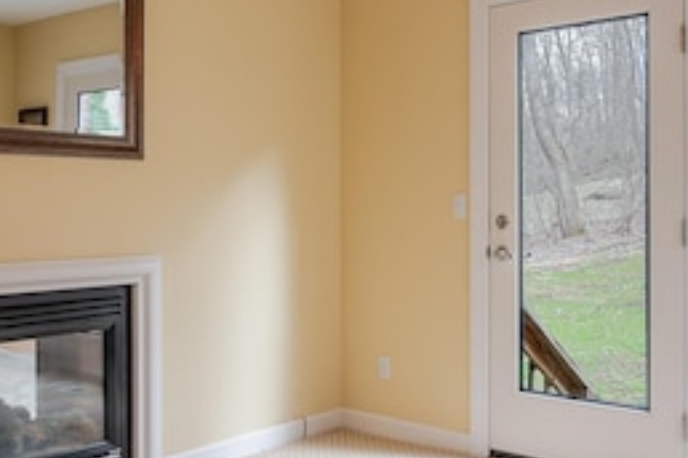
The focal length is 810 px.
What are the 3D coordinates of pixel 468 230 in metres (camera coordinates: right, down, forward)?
(0.59, 0.00, 3.73)

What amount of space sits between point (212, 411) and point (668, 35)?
100 inches

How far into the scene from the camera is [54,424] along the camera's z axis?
336cm

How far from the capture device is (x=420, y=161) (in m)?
3.92

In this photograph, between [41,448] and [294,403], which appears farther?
[294,403]

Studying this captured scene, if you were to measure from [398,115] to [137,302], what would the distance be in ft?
4.97

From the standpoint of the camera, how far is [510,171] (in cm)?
357

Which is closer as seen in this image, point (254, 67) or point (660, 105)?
point (660, 105)

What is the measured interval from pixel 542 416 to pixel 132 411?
1742mm

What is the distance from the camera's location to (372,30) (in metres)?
4.11

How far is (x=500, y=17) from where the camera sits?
3.57 m

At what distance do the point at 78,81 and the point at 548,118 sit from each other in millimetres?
1930

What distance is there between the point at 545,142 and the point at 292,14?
4.73 feet

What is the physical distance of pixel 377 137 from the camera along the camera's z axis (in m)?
4.11

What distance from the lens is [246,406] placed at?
12.8 feet

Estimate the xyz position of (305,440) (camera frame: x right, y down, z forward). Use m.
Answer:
(-0.17, 1.04, 4.09)

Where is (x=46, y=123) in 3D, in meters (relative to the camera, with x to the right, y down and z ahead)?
(-1.10, -0.40, 3.17)

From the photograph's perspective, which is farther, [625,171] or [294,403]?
[294,403]

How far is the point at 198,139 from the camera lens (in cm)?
366

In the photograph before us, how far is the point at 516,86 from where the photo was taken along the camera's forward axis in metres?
3.54

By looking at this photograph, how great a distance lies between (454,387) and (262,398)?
92cm
